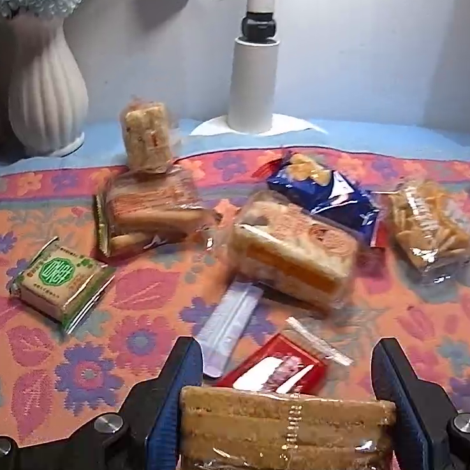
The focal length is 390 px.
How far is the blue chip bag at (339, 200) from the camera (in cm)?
28.3
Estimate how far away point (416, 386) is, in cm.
9.1
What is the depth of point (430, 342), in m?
0.23
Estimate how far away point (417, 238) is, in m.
0.27
